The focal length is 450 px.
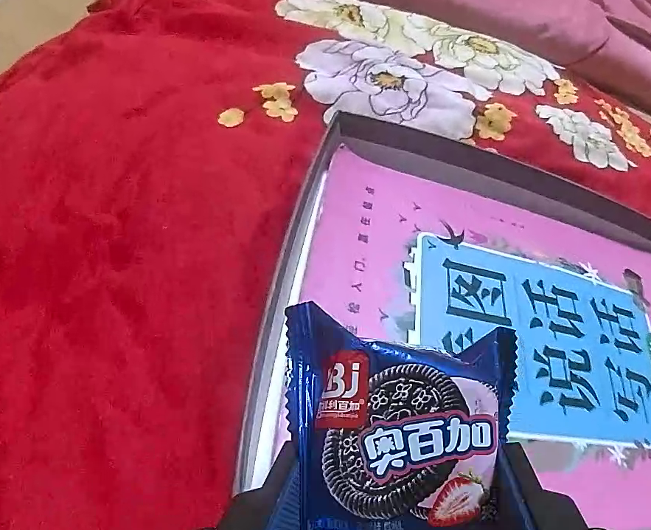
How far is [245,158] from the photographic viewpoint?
26.7 centimetres

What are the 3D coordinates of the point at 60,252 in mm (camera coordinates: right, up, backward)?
(-136, 12, -205)

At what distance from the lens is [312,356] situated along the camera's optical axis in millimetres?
113

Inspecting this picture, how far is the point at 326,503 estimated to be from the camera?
99 mm

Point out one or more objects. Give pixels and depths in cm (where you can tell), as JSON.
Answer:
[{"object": "blue cookie pack", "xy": [400, 444], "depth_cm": 10.2}, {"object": "tray", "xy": [297, 244]}, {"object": "red blanket", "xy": [68, 288], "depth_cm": 19.4}]

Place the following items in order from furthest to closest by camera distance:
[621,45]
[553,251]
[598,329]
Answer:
[621,45], [553,251], [598,329]

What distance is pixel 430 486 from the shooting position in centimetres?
9.9

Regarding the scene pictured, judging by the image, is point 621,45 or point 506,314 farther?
point 621,45

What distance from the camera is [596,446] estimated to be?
183mm

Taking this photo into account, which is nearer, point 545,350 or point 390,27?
point 545,350

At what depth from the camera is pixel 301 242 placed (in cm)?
22.5

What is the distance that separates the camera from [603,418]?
7.62 inches

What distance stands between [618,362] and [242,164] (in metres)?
0.25

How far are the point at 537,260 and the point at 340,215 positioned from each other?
0.12 m

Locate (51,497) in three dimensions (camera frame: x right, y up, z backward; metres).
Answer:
(-0.107, -0.079, -0.132)

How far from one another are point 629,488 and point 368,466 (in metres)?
0.17

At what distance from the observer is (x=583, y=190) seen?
27.7cm

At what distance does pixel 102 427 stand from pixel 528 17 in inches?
24.67
